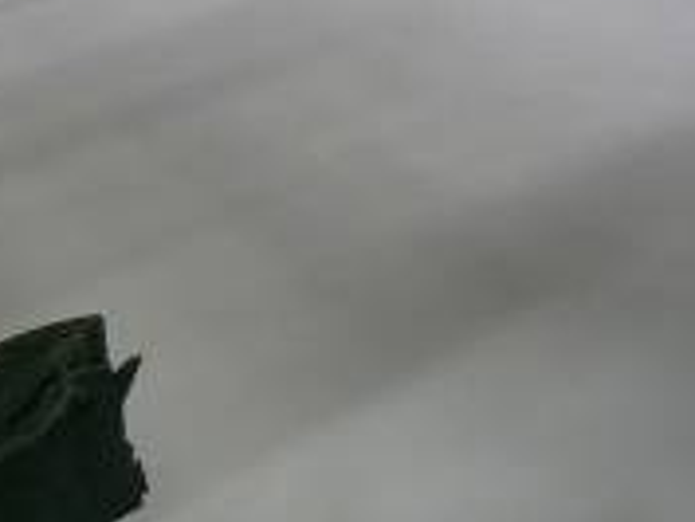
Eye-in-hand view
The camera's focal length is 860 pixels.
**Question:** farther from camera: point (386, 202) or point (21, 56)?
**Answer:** point (21, 56)

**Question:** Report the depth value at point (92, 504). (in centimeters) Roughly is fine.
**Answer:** 9

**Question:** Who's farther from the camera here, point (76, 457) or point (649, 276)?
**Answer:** point (649, 276)

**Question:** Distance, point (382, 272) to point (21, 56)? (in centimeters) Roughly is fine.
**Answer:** 20

